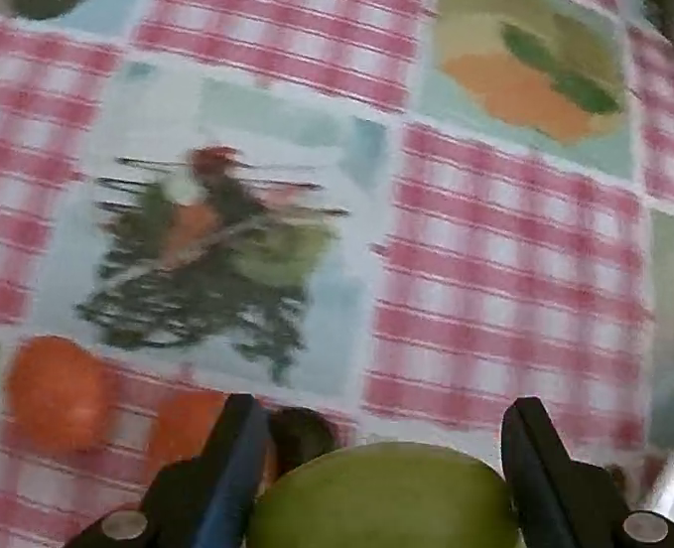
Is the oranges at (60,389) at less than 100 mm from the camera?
no
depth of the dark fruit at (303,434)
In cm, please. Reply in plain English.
The estimated depth of the dark fruit at (303,434) from the camera is 18.6 cm.
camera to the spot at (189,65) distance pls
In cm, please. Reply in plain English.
From the lens, the spot at (189,65) is about 24.0 cm away.
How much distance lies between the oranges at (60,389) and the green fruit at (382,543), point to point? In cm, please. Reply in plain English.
The distance of the oranges at (60,389) from the green fruit at (382,543) is about 11.6 cm.
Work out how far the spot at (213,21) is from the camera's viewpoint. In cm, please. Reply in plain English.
Looking through the camera, the spot at (213,21) is about 24.8 cm away.
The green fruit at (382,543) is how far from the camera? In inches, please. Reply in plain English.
Along the camera's viewing axis, the green fruit at (382,543) is 3.4 in out.
